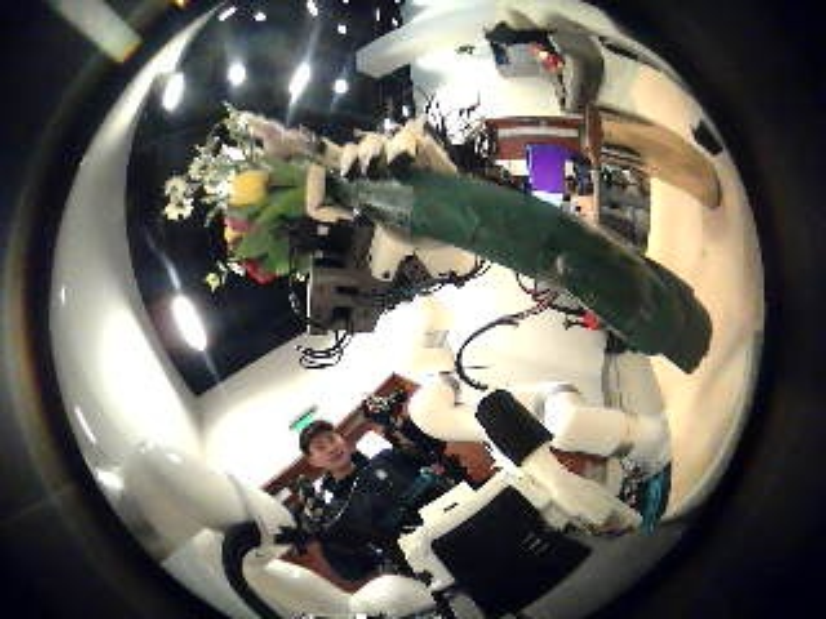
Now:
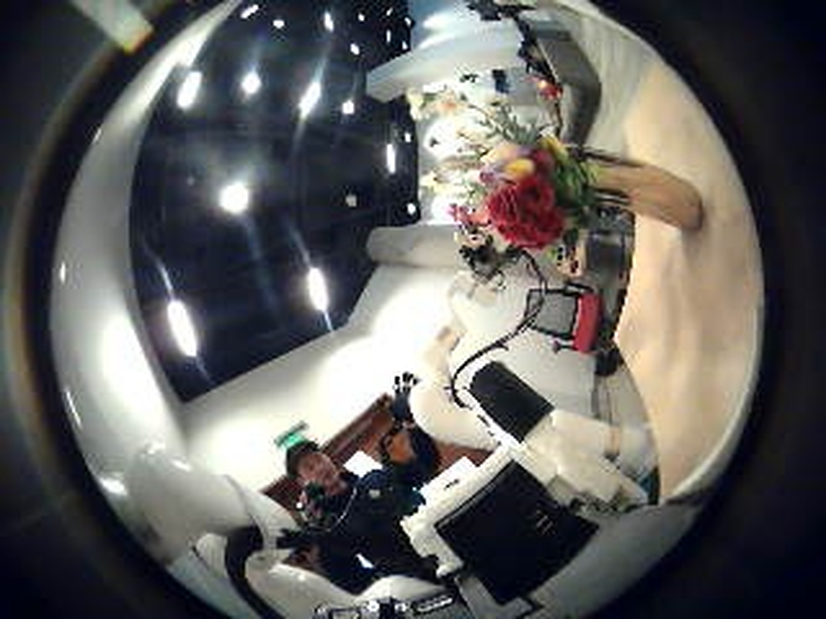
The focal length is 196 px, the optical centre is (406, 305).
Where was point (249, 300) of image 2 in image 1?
[254, 288]
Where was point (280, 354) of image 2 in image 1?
[289, 339]
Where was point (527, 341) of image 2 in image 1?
[536, 319]
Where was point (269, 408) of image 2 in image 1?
[281, 393]
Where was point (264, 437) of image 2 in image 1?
[277, 422]
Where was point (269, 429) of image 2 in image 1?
[282, 414]
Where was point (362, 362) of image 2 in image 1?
[371, 342]
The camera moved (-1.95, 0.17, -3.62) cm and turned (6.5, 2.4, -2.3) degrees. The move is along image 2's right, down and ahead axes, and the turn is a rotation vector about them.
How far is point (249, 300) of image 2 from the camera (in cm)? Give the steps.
In image 1: (254, 288)
Lens distortion: too large to triangulate
Depth by eye ~ 197.1 cm
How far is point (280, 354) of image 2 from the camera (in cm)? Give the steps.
In image 1: (289, 339)
Lens distortion: too large to triangulate
Depth by eye ~ 238.6 cm
